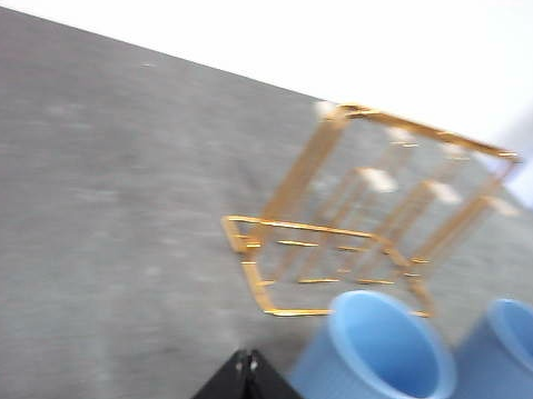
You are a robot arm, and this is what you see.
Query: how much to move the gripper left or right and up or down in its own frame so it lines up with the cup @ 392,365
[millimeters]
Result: The gripper should go 100 mm to the right and 114 mm down.
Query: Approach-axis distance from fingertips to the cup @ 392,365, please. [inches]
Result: 7 in or so.
